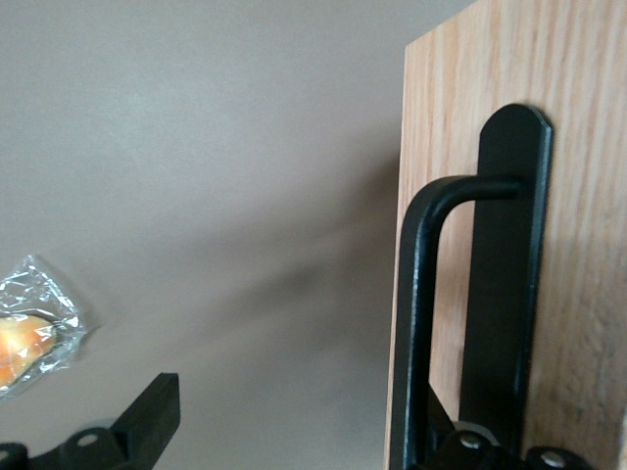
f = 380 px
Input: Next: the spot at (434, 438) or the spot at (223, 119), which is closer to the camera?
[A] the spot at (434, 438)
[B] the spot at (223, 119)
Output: A
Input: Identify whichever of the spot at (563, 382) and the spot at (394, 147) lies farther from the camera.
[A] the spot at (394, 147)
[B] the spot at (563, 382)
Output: A
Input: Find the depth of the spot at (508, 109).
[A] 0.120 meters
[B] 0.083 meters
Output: A
